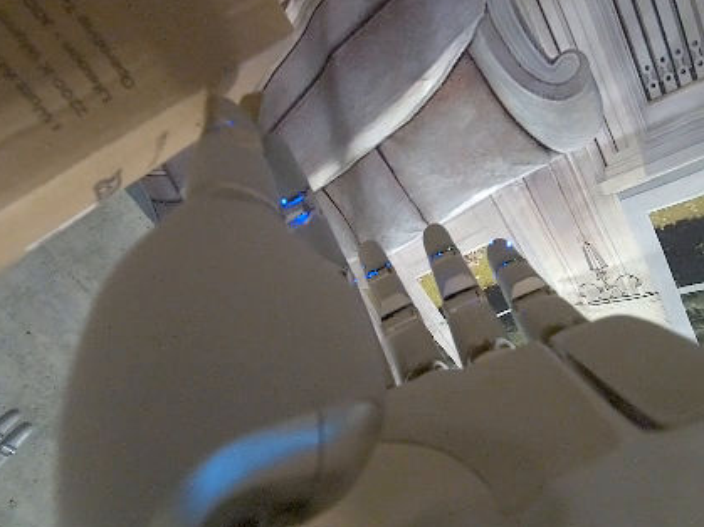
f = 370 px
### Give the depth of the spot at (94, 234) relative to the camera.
Around 84.3 centimetres.

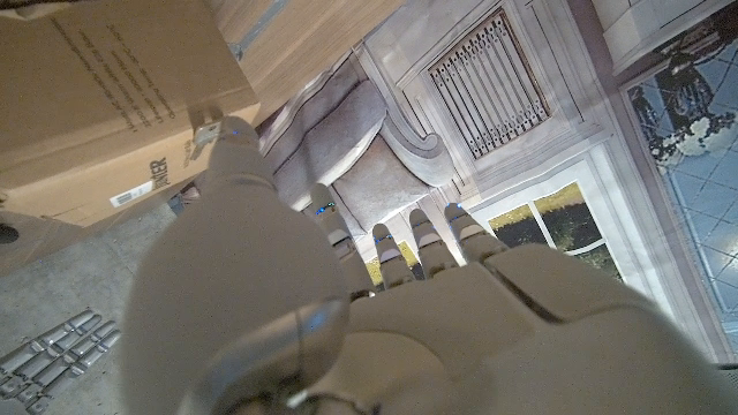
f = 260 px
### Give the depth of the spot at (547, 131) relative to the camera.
Around 46.4 centimetres.

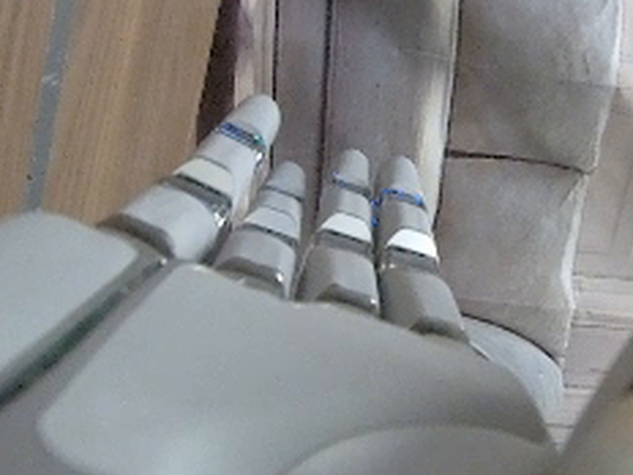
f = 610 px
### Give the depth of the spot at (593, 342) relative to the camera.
Around 60.5 centimetres.

